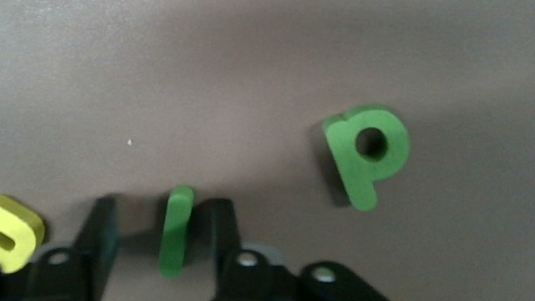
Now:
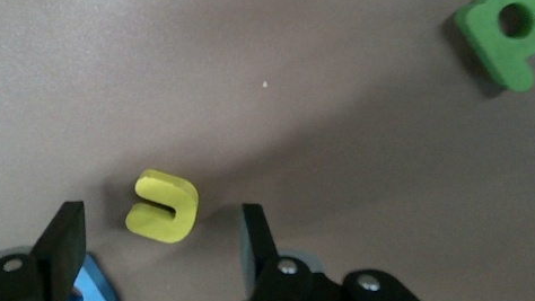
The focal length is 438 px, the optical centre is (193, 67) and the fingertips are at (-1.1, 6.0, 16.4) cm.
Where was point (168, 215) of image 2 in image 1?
[8, 245]
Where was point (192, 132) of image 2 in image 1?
[53, 171]
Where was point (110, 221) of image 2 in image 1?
out of view
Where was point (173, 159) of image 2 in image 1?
[27, 191]
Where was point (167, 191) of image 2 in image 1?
[11, 222]
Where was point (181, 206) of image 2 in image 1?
[21, 240]
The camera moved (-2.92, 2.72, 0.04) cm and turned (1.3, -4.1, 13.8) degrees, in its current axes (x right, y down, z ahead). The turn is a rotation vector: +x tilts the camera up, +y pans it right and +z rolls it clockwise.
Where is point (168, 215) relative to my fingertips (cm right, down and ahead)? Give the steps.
In image 1: (8, 245)
Lens distortion: small
With the camera's turn undone = (8, 245) rotated by (-1.3, 4.1, -13.8) degrees = (90, 287)
Shift in x = 90 - 168 = -78 px
Pixels from centre = 90 - 193 = -103 px
Depth = (focal length * move right - pixels from centre * move ahead) / shift = (438 * (-2.92) - (-103) * 0.04) / (-78) = (-1278.96 - (-4.12)) / (-78) = -1274.84 / (-78) = 16.3 cm
Right of the camera = (x - centre x) * depth / focal length = (168 - 193) * 16.3 / 438 = -0.9 cm
Down from the camera = (y - centre y) * depth / focal length = (215 - 67) * 16.3 / 438 = 5.5 cm
Offset = (right, down, depth) - fingertips = (-0.9, 5.5, 16.3) - (-1.1, 6.0, 16.4) = (0.2, -0.5, -0.1) cm
Would closing now pinch that exact spot? yes
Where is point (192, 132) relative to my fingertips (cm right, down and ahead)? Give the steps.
In image 1: (53, 171)
Lens distortion: small
With the camera's turn undone = (53, 171) rotated by (-1.3, 4.1, -13.8) degrees = (115, 206)
Shift in x = 115 - 192 = -77 px
Pixels from centre = 115 - 193 = -78 px
Depth = (focal length * move right - pixels from centre * move ahead) / shift = (438 * (-2.92) - (-78) * 0.04) / (-77) = (-1278.96 - (-3.12)) / (-77) = -1275.84 / (-77) = 16.6 cm
Right of the camera = (x - centre x) * depth / focal length = (192 - 193) * 16.6 / 438 = 0.0 cm
Down from the camera = (y - centre y) * depth / focal length = (132 - 67) * 16.6 / 438 = 2.5 cm
Offset = (right, down, depth) - fingertips = (0.0, 2.5, 16.6) - (-1.1, 6.0, 16.4) = (1.1, -3.5, 0.2) cm
Would closing now pinch that exact spot? no
